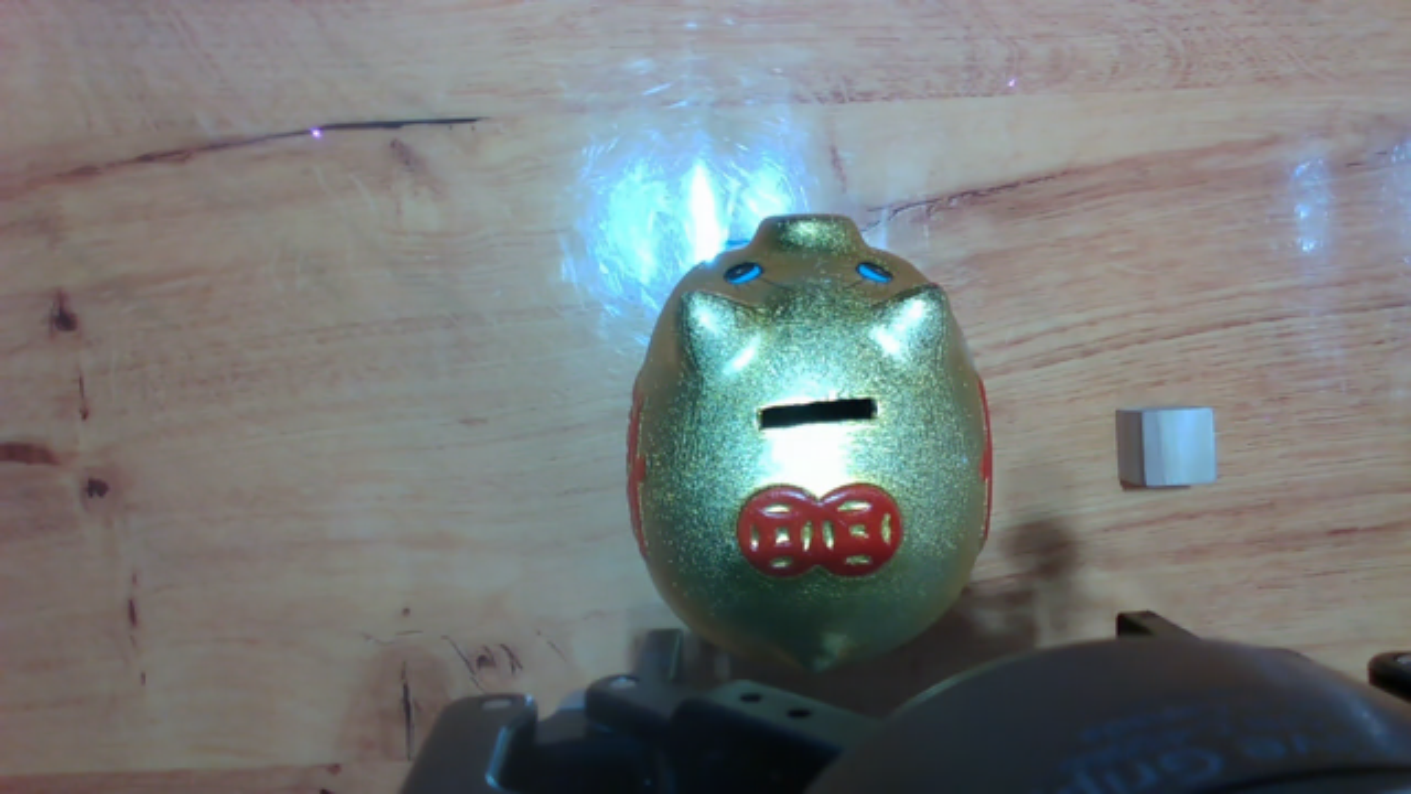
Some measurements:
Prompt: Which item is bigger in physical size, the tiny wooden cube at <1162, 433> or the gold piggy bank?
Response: The gold piggy bank.

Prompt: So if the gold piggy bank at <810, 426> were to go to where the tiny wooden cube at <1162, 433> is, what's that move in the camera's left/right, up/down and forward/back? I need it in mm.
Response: Right 147 mm, down 5 mm, forward 88 mm.

